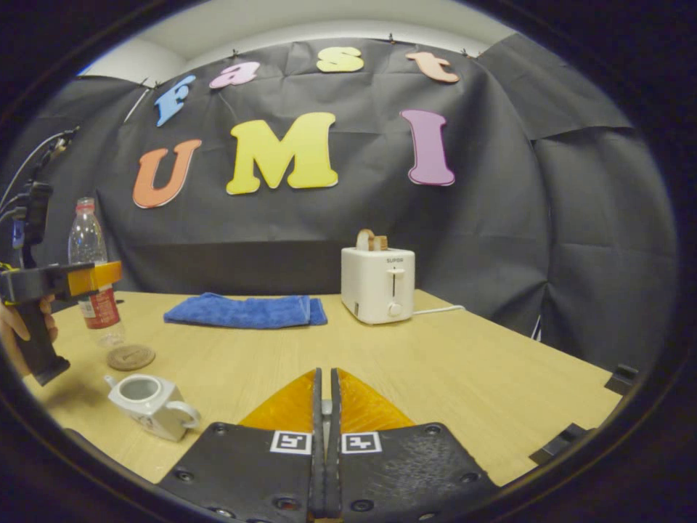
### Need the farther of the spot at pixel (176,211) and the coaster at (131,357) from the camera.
The spot at pixel (176,211) is deeper.

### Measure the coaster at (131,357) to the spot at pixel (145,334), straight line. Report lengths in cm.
They're about 12.9 centimeters apart.

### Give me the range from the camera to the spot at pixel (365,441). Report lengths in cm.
6.0 centimeters from the camera.

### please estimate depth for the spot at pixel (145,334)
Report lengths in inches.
It's roughly 13.0 inches from the lens.

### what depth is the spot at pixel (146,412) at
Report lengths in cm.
That's 8.9 centimeters.

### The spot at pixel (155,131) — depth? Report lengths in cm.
Depth: 60.1 centimeters.

